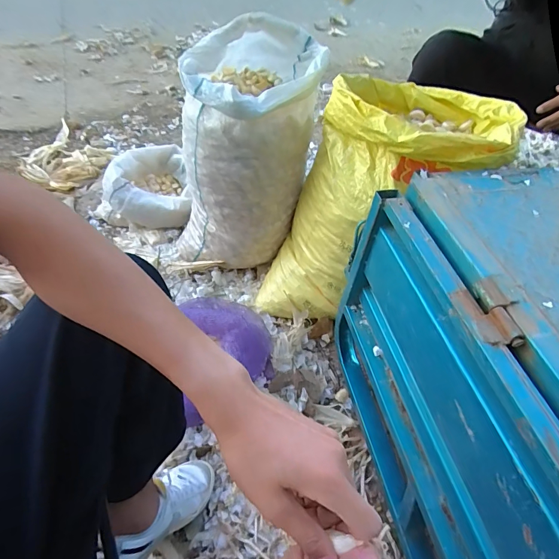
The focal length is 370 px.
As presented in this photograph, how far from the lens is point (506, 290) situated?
17.88 inches

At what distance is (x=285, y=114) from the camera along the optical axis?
0.766 m

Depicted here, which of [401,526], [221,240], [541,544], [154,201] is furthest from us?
[154,201]

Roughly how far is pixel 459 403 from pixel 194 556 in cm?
55.0

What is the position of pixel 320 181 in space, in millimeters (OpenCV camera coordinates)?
(90, -216, 822)

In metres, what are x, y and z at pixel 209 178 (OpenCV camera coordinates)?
(-0.156, -0.227, 0.837)

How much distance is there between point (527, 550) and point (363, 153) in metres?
0.640

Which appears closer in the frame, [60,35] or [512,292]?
[512,292]

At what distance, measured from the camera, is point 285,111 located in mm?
762

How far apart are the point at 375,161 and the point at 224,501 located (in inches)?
28.38

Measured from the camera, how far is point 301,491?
0.259m

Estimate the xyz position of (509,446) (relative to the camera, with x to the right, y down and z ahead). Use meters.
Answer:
(0.244, 0.178, 0.399)

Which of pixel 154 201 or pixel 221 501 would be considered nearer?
pixel 221 501

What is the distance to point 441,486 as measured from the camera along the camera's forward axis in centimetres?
55.8

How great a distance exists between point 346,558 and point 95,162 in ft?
4.563

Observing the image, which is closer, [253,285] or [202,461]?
[202,461]

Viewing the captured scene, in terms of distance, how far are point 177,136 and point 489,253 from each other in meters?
1.328

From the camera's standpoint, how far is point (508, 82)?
1148 mm

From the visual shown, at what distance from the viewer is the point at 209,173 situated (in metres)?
0.824

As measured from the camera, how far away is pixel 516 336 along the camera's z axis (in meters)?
0.413

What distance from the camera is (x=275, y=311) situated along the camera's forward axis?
976 mm

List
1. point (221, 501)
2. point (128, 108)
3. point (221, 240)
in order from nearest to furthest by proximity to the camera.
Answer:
1. point (221, 501)
2. point (221, 240)
3. point (128, 108)

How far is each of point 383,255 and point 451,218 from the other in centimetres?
11.8
